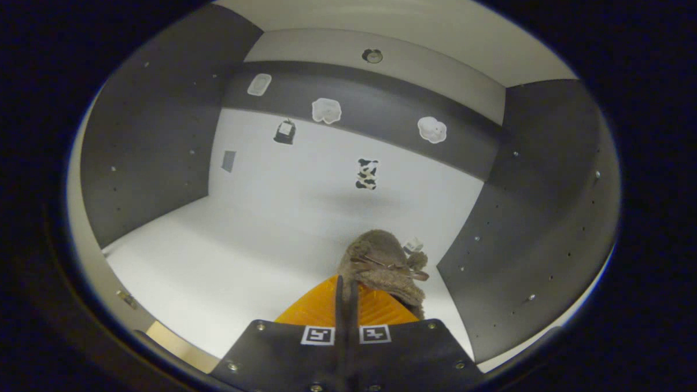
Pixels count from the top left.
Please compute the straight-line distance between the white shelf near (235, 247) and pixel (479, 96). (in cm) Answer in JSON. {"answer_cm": 47.6}
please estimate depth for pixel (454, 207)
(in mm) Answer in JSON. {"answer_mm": 278}
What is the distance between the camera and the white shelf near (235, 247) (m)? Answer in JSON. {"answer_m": 0.225}
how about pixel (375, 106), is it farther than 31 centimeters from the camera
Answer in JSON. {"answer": false}
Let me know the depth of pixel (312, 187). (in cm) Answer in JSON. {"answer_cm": 28.9}
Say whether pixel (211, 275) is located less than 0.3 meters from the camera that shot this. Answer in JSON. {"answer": true}
